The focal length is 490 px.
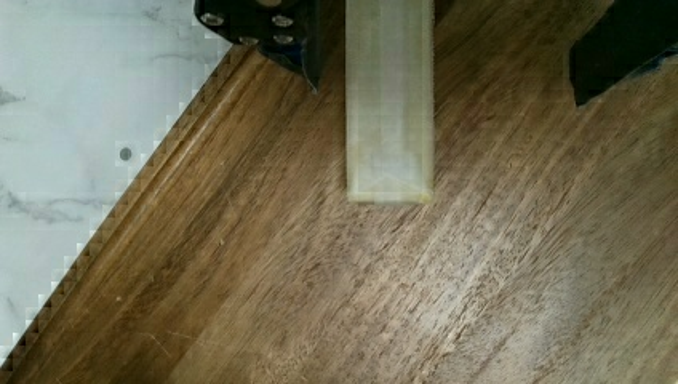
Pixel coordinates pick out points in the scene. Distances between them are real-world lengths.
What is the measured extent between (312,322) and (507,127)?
11.6cm

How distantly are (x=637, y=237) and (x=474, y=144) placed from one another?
0.074 m

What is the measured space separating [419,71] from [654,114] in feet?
0.328

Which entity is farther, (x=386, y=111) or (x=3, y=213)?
(x=3, y=213)

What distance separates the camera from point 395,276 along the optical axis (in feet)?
0.687

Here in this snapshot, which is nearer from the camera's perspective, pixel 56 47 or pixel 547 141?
pixel 547 141

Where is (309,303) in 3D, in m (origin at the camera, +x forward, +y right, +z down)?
(0.213, -0.016, 0.050)

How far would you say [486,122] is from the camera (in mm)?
205

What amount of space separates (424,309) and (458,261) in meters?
0.025

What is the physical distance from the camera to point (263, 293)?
0.708ft

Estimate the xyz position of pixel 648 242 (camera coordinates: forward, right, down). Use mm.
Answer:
(198, 121, 22)

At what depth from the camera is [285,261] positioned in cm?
21.5

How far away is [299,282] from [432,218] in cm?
6.3

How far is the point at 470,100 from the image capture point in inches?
8.09

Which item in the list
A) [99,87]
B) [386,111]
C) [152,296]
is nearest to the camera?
[386,111]

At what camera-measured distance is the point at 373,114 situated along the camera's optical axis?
0.180m

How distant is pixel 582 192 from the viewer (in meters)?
0.201

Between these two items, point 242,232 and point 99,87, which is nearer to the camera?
point 242,232

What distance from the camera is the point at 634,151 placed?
0.199 metres

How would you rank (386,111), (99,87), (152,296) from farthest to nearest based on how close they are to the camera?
(99,87) → (152,296) → (386,111)

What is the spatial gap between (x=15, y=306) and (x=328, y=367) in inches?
6.38

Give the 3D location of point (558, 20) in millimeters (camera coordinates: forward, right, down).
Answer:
(201, 86, -68)

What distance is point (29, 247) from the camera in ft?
0.806
